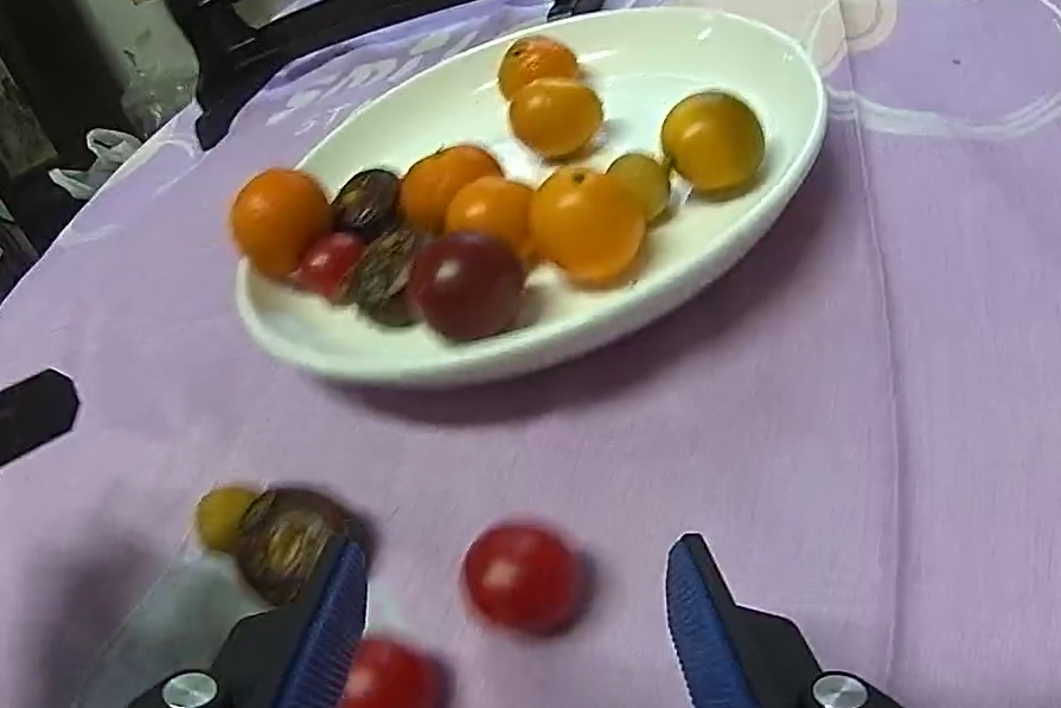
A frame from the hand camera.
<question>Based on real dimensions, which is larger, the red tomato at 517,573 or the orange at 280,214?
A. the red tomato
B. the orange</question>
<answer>B</answer>
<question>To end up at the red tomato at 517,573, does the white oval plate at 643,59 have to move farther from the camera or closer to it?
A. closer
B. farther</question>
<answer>A</answer>
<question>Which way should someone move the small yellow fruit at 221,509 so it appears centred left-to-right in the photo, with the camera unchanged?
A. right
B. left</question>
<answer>A</answer>
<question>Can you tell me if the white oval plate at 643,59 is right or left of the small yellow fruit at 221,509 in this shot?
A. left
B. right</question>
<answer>B</answer>
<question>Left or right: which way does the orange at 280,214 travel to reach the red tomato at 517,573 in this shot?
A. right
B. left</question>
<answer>A</answer>
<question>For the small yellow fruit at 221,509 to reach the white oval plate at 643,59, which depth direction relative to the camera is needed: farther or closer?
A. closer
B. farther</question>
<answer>B</answer>
